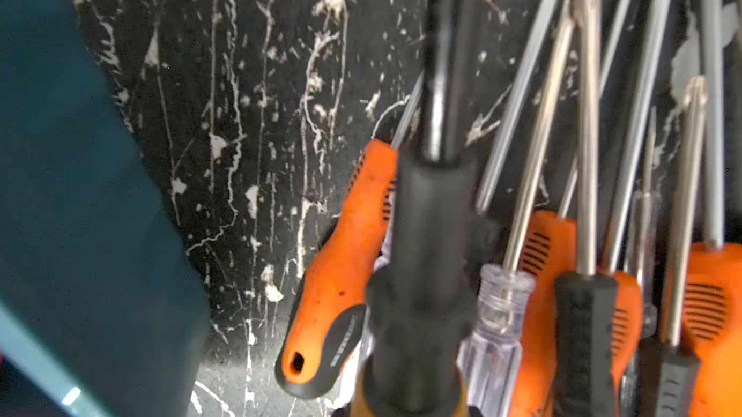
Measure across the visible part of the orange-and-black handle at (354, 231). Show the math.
True size ≈ 8.0 cm
Endpoints: (302, 397), (383, 142)
Size in the image = √((383 - 302)² + (397 - 142)²) = 268 px
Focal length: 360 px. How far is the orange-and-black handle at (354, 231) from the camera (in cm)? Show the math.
Depth = focal length × true size / size in the image = 360 × 8.0 / 268 = 10.7 cm
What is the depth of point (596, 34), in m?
0.10
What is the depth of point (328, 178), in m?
0.12
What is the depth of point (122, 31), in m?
0.12
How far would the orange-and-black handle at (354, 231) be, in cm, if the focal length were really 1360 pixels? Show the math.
Depth = focal length × true size / size in the image = 1360 × 8.0 / 268 = 40.6 cm
